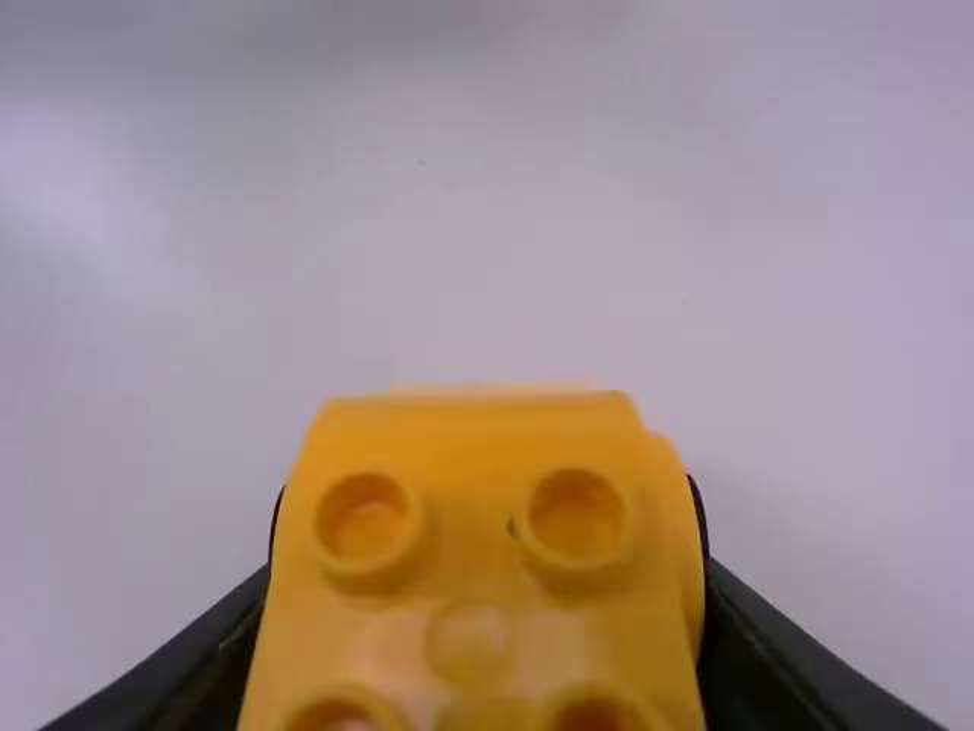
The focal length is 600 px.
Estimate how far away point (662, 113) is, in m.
0.189
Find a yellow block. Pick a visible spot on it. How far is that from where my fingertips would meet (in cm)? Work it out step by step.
Where the fingertips would meet: pixel (493, 591), depth ≈ 9.5 cm
Yellow block: pixel (489, 564), depth ≈ 6.7 cm
Ahead = object depth - fingertip depth = 6.7 - 9.5 = -2.8 cm
Right of the fingertips ≈ -0.1 cm
Down from the fingertips ≈ -1.3 cm
Total distance = √(ahead² + right² + down²) = √((-2.8)² + (-0.1)² + (-1.3)²) = 3.1 cm
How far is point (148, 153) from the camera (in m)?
0.194
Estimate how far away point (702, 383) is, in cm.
12.9
